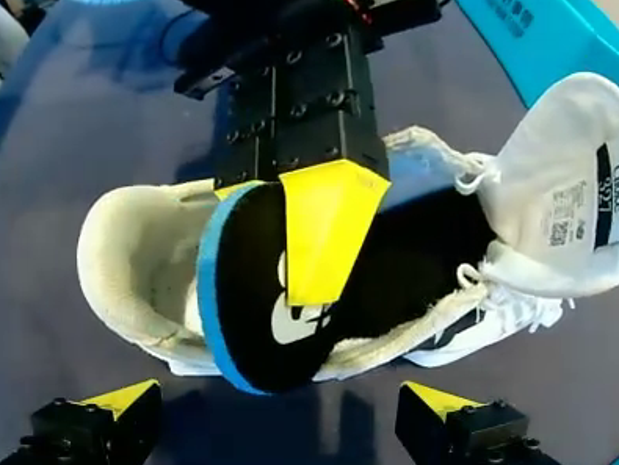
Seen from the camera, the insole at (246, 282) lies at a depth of 7 centimetres.
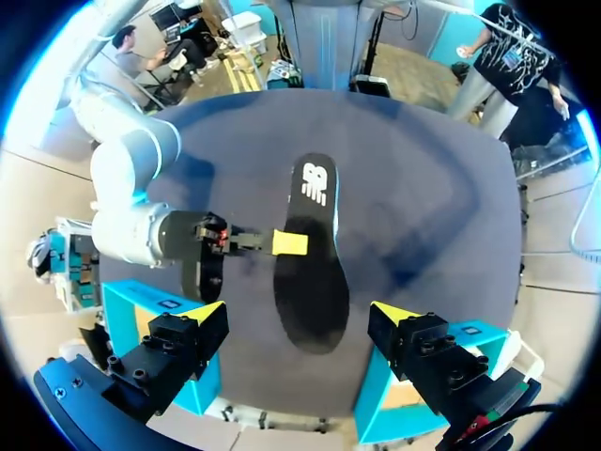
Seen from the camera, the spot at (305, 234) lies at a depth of 23 centimetres.
